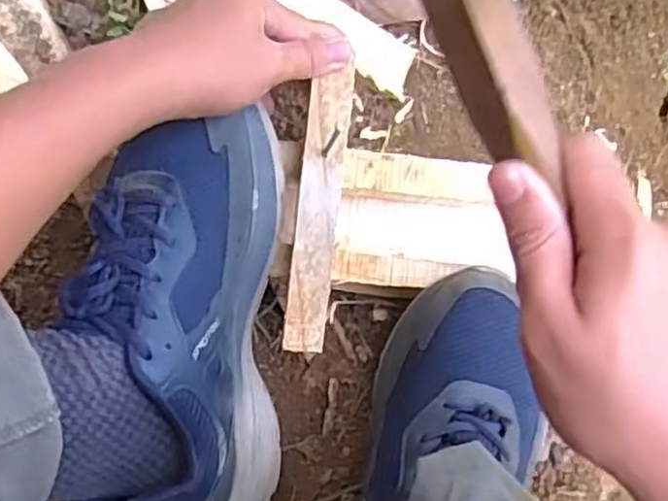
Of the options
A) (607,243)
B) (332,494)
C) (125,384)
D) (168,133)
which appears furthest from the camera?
(332,494)

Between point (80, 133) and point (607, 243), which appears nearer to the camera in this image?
point (607, 243)

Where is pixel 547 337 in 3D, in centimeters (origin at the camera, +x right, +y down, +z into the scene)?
(7.3, 3.0, 24.3)

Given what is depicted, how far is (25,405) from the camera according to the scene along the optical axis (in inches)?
13.35

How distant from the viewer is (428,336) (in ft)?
1.429

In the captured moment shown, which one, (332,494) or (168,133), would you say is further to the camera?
(332,494)

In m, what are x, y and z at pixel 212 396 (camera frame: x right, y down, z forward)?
(-0.066, 0.080, 0.396)

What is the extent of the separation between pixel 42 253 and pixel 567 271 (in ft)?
1.205

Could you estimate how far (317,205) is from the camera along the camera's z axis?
0.430m

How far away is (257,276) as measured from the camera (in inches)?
17.30

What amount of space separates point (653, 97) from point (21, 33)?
52.1cm

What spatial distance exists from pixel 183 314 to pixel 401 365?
0.451 feet

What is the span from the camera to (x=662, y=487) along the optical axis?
23.4 cm

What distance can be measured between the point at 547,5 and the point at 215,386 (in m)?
0.393

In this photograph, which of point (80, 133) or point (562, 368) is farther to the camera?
point (80, 133)

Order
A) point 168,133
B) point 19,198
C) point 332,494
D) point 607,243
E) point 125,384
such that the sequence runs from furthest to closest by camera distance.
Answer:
point 332,494 → point 168,133 → point 125,384 → point 19,198 → point 607,243

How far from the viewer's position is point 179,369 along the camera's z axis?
0.379 m

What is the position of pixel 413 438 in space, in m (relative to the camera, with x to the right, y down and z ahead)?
(0.046, 0.109, 0.414)

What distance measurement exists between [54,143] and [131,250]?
0.302 ft

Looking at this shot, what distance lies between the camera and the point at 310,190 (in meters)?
0.431

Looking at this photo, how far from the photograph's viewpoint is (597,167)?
9.77 inches

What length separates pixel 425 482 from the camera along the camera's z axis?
0.997 feet

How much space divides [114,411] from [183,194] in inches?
4.73
